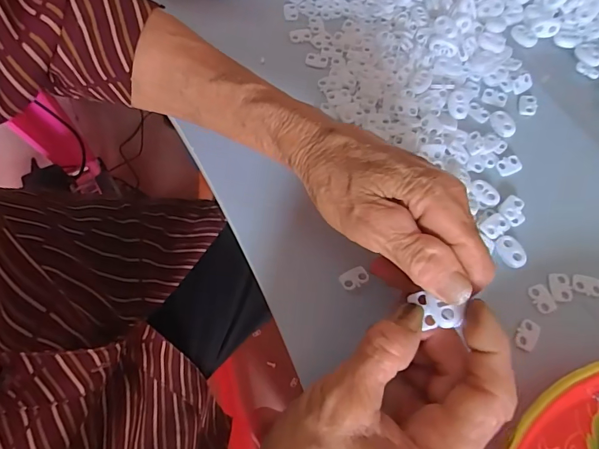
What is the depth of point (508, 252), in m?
0.272
